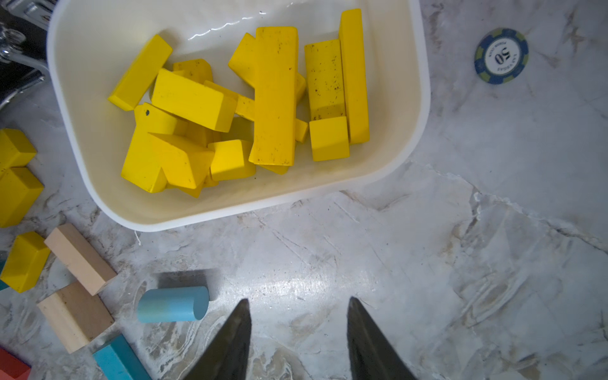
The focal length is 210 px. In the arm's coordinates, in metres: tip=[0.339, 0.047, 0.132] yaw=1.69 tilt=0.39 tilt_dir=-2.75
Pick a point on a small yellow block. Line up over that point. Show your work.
Small yellow block: pixel (328, 129)
Spot straight below the gripper: (313, 232)
Offset right in the image ≈ 0.011 m
Offset up in the image ≈ 0.087 m
Image right, in the arm's axes = (cos(yaw), sin(yaw)) = (cos(1.69), sin(1.69)) = (-0.119, 0.993)
Image up, in the arm's axes = (-sin(yaw), cos(yaw)) = (-0.993, -0.119)
Move = offset right · image right + offset up · image up = 0.011 · (-0.119, 0.993) + 0.087 · (-0.993, -0.119) = (-0.088, 0.001) m
Target = tip + move = (0.339, 0.047) + (-0.088, 0.001) = (0.251, 0.048) m
Length of the move = √((-0.088)² + 0.001²) = 0.088 m
Lined up before the move (within 0.02 m)? 0.088 ≥ 0.02, so no
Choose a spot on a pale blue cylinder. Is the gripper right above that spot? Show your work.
Pale blue cylinder: pixel (174, 304)
Spot straight below the gripper: (313, 232)
Offset right in the image ≈ -0.134 m
Offset up in the image ≈ -0.065 m
Image right, in the arm's axes = (cos(yaw), sin(yaw)) = (cos(1.69), sin(1.69)) = (-0.119, 0.993)
Image up, in the arm's axes = (-sin(yaw), cos(yaw)) = (-0.993, -0.119)
Move = offset right · image right + offset up · image up = -0.134 · (-0.119, 0.993) + (-0.065) · (-0.993, -0.119) = (0.080, -0.125) m
Target = tip + move = (0.339, 0.047) + (0.080, -0.125) = (0.419, -0.078) m
Length of the move = √(0.080² + (-0.125)²) = 0.148 m
Lined up (within 0.02 m)? 0.148 ≥ 0.02, so no
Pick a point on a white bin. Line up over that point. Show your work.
White bin: pixel (100, 33)
Spot straight below the gripper: (313, 232)
Offset right in the image ≈ -0.160 m
Offset up in the image ≈ 0.151 m
Image right, in the arm's axes = (cos(yaw), sin(yaw)) = (cos(1.69), sin(1.69)) = (-0.119, 0.993)
Image up, in the arm's axes = (-sin(yaw), cos(yaw)) = (-0.993, -0.119)
Move = offset right · image right + offset up · image up = -0.160 · (-0.119, 0.993) + 0.151 · (-0.993, -0.119) = (-0.131, -0.177) m
Target = tip + move = (0.339, 0.047) + (-0.131, -0.177) = (0.208, -0.130) m
Length of the move = √((-0.131)² + (-0.177)²) = 0.220 m
Lined up before the move (within 0.02 m)? 0.220 ≥ 0.02, so no
